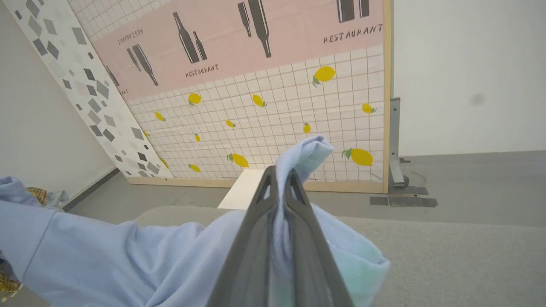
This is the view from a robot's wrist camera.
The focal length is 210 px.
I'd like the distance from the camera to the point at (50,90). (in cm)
143.6 centimetres.
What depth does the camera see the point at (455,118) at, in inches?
33.1 inches.
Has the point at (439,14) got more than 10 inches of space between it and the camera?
Yes.
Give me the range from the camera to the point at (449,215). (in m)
0.762 metres.
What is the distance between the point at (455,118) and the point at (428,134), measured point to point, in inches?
4.5 inches.
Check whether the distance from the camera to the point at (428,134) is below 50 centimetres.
No.
